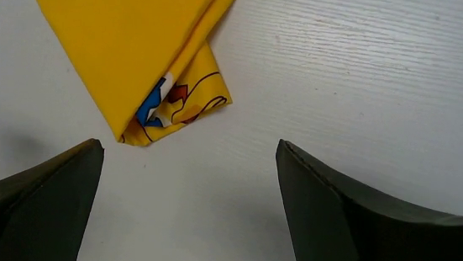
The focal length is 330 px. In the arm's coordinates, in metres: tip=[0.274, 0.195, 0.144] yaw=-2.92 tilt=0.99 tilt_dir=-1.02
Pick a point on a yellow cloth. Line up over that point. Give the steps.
Yellow cloth: at (132, 3)
Going straight down, the gripper lands at: (268, 136)
Offset right in the picture ≈ -0.121 m
Offset up in the picture ≈ 0.121 m
Picture right, in the arm's axes = (cos(yaw), sin(yaw)) = (cos(-2.92), sin(-2.92)) = (-0.976, -0.220)
Picture up, in the arm's axes = (-sin(yaw), cos(yaw)) = (0.220, -0.976)
Move = offset right · picture right + offset up · picture up = -0.121 · (-0.976, -0.220) + 0.121 · (0.220, -0.976) = (0.145, -0.091) m
New position = tip + move = (0.274, 0.195) + (0.145, -0.091) = (0.419, 0.104) m
Distance to move = √(0.145² + (-0.091)²) = 0.171 m
Lined up before moving (within 0.02 m)? 0.171 ≥ 0.02, so no
